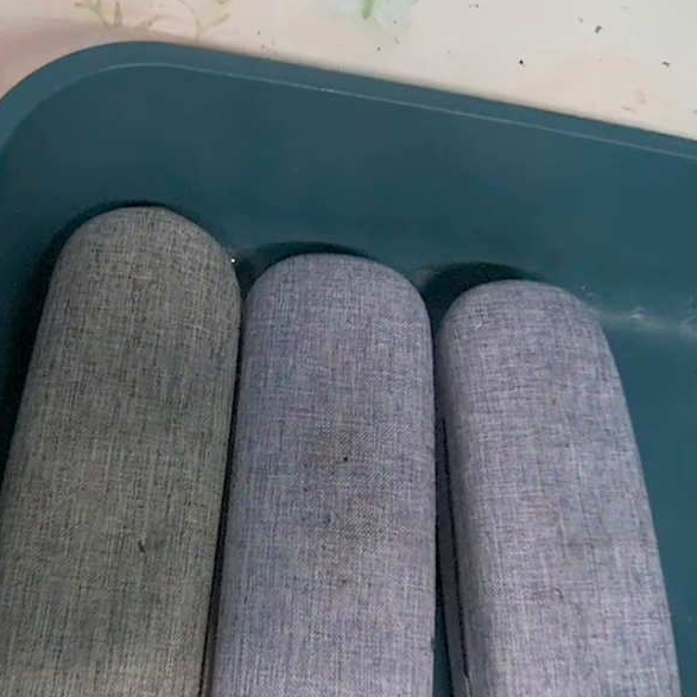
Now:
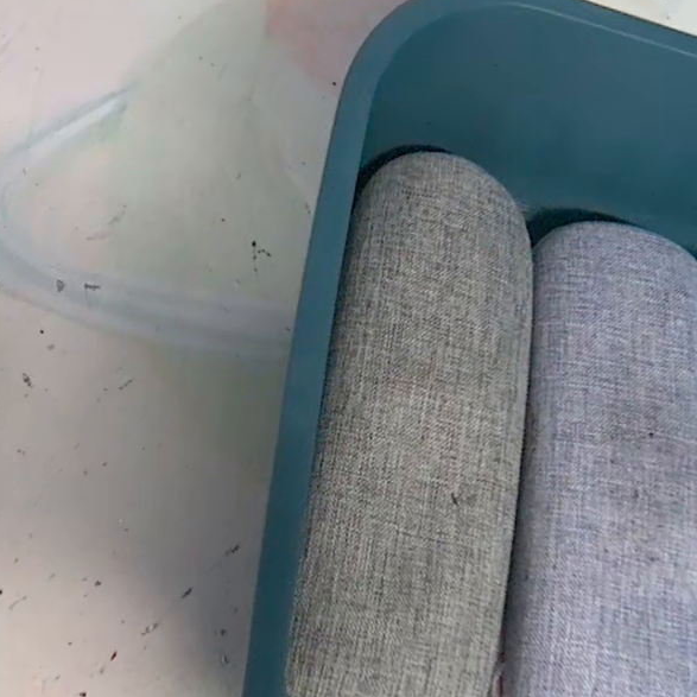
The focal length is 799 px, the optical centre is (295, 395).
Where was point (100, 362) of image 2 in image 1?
out of view
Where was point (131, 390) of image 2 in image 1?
out of view
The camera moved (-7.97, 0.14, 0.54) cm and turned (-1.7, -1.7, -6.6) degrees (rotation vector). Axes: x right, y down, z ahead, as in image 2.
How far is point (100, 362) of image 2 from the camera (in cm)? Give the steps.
Same point in image 1: out of view, so can't triangulate
Depth by eye ≈ 23.5 cm
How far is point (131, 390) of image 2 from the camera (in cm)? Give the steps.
Same point in image 1: out of view, so can't triangulate
Depth by eye ≈ 23.5 cm
